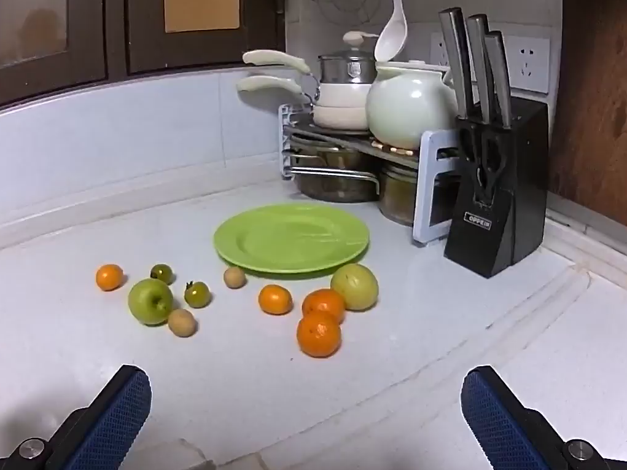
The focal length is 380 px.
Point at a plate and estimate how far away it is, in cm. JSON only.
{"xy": [278, 238], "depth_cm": 55.9}
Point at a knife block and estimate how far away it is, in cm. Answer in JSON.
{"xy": [497, 227], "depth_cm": 43.5}
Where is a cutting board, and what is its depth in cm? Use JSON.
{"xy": [616, 127], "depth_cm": 36.4}
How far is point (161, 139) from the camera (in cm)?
67.4
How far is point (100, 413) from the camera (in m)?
0.08
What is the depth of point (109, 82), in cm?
62.6
